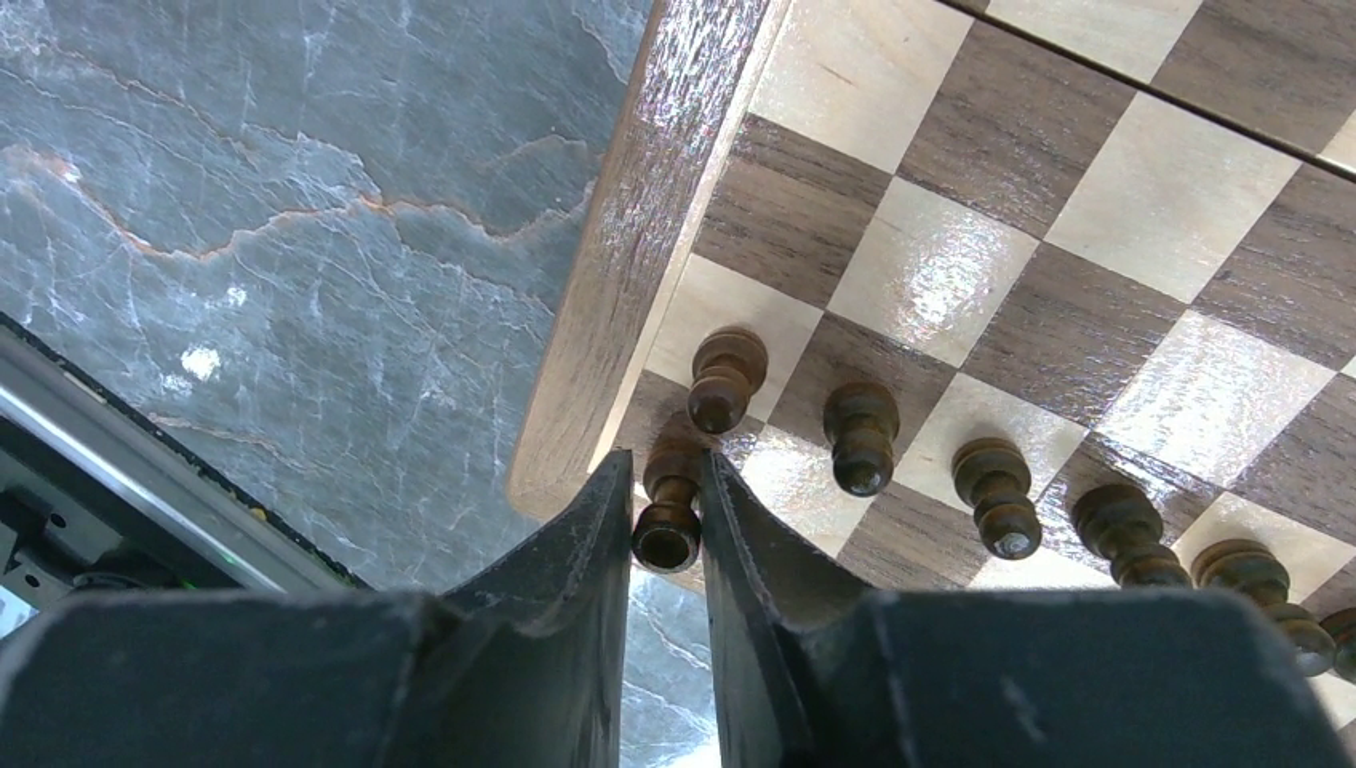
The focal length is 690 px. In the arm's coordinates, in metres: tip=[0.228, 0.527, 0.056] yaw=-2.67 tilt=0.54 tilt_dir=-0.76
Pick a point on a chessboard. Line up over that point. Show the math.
Chessboard: at (1028, 216)
Spot straight below the gripper: (665, 466)
Error right in the image ≈ 0.068 m
Error up in the image ≈ 0.054 m
Image right, in the arm's axes = (cos(yaw), sin(yaw)) = (cos(-2.67), sin(-2.67)) = (-0.891, -0.454)
Image up, in the arm's axes = (-sin(yaw), cos(yaw)) = (0.454, -0.891)
Move = error right · image right + error up · image up = 0.068 · (-0.891, -0.454) + 0.054 · (0.454, -0.891) = (-0.036, -0.079) m
New position = tip + move = (0.228, 0.527) + (-0.036, -0.079) = (0.192, 0.448) m
Length of the move = √((-0.036)² + (-0.079)²) = 0.087 m
Lined up before the move (within 0.02 m)? 0.087 ≥ 0.02, so no
